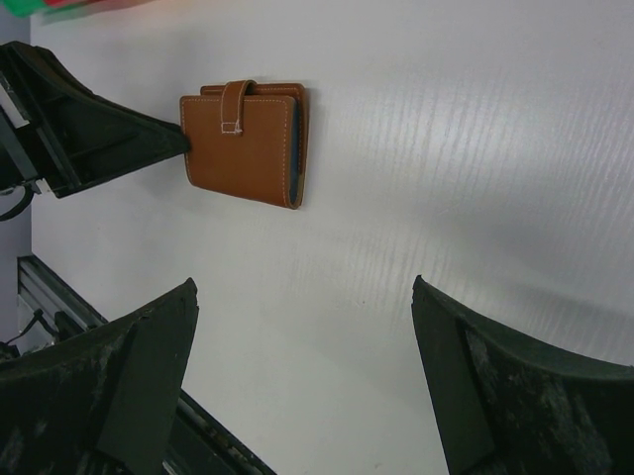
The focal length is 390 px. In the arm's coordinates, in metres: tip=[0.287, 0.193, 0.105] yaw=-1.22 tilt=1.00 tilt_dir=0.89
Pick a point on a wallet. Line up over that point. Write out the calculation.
Wallet: at (245, 128)
Where the gripper would land: (409, 266)
Offset right in the picture ≈ -0.105 m
Offset up in the picture ≈ 0.088 m
Picture right, in the arm's axes = (cos(yaw), sin(yaw)) = (cos(-1.22), sin(-1.22)) = (0.344, -0.939)
Picture up, in the arm's axes = (-sin(yaw), cos(yaw)) = (0.939, 0.344)
Move = offset right × picture right + offset up × picture up = -0.105 × (0.344, -0.939) + 0.088 × (0.939, 0.344) = (0.047, 0.129) m
Target = tip + move = (0.287, 0.193) + (0.047, 0.129) = (0.334, 0.322) m
Length of the move = √(0.047² + 0.129²) = 0.137 m
Lined up already (within 0.02 m)? 0.137 ≥ 0.02, so no
